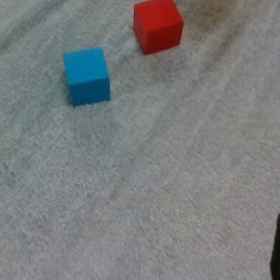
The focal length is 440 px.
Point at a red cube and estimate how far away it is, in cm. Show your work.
Location: (158, 22)
Endpoints: (134, 31), (181, 17)
Span in pixels = √((181 - 134)² + (31 - 17)²) = 49 px
Real span ≈ 4.7 cm
Depth = focal length × real span / span in pixels = 440 × 4.7 / 49 = 42.2 cm
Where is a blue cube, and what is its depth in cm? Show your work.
Location: (88, 76)
Endpoints: (83, 50), (91, 104)
Span in pixels = √((91 - 83)² + (104 - 50)²) = 55 px
Real span ≈ 5.0 cm
Depth = focal length × real span / span in pixels = 440 × 5.0 / 55 = 40.0 cm
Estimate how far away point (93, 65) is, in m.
0.392
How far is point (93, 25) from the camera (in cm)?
45.1
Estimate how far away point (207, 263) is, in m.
0.336
